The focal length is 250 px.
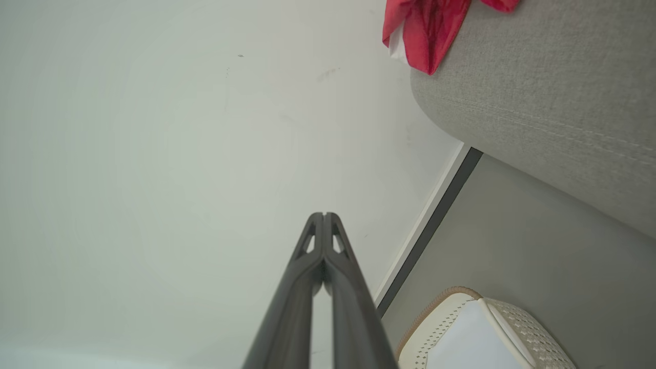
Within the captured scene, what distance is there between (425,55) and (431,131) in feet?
1.06

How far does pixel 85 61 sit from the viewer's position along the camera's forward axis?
428mm

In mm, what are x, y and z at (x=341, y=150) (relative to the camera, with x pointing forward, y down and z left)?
(573, -123, -37)

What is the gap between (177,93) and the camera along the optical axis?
477 millimetres

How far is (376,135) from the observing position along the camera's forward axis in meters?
0.56

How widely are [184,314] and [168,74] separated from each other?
26.65 inches

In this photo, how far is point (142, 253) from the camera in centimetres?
64.1

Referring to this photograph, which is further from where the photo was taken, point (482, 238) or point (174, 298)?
point (174, 298)

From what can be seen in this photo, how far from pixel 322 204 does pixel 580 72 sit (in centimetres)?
52.4

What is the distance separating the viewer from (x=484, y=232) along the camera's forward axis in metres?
0.57

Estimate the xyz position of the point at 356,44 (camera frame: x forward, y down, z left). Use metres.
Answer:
(0.474, -0.309, -0.061)

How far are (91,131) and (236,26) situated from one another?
0.36 meters

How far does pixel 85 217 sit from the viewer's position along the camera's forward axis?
57.1 centimetres

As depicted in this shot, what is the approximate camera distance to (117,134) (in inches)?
19.53

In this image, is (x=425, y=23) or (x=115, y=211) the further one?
(x=115, y=211)

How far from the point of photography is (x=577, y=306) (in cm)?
37.2

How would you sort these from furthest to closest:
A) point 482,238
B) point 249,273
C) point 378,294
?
1. point 378,294
2. point 249,273
3. point 482,238

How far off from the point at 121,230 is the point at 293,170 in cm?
45.2

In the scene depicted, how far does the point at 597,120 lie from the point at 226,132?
1.790ft

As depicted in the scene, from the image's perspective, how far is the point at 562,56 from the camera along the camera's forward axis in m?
0.15

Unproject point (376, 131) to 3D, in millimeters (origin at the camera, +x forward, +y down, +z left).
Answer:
(560, -165, -117)

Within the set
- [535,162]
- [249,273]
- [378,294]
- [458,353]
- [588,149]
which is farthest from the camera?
[378,294]

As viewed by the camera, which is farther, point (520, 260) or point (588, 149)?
point (520, 260)
